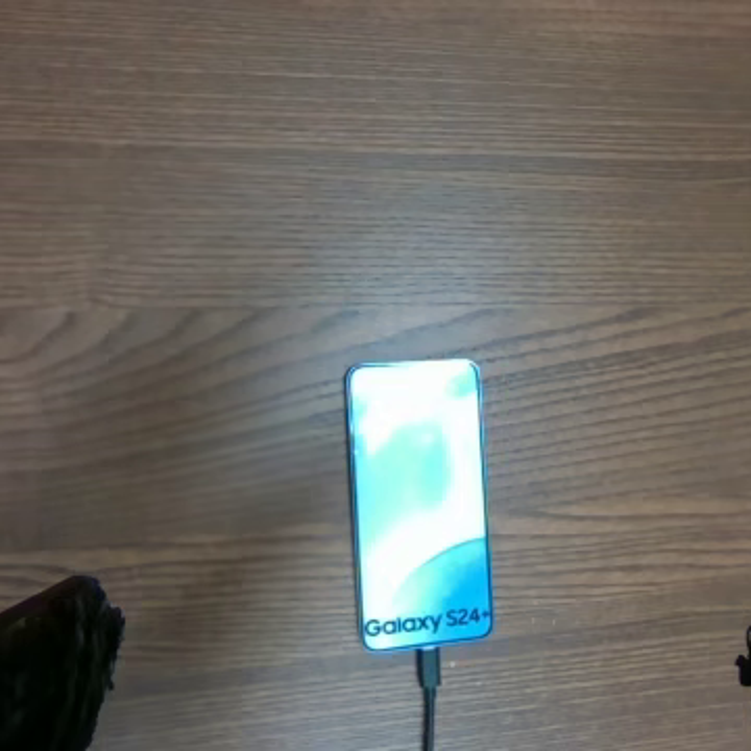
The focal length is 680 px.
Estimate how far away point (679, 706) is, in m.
0.416
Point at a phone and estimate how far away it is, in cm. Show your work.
Position in the image: (416, 409)
Endpoints: (412, 361), (427, 644)
Span in pixels = sqrt((427 - 412)**2 + (644 - 361)**2) = 283 px
Physical span ~ 15.7 cm
Depth = focal length * physical span / span in pixels = 680 * 15.7 / 283 = 37.7 cm
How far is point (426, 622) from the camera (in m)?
0.374
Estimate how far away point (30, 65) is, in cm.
35.2
